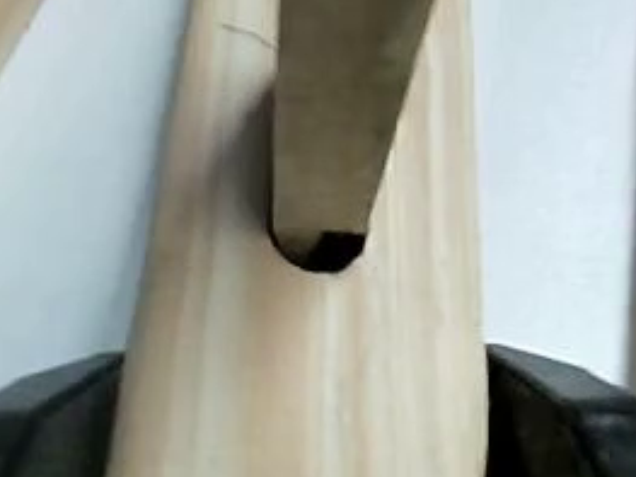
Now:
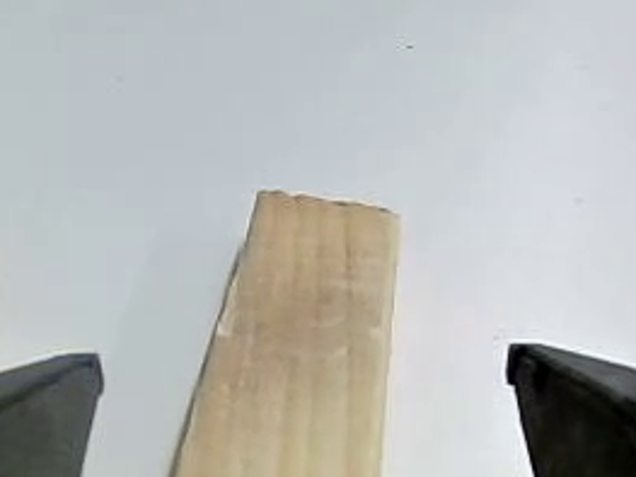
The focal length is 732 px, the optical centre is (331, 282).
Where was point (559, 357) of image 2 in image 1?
on the gripper
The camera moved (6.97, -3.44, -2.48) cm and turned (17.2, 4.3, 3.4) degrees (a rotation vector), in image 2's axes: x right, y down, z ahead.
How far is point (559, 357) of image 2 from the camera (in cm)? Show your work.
In image 1: it moves with the camera, so can't triangulate
Depth by eye ≈ 9.2 cm
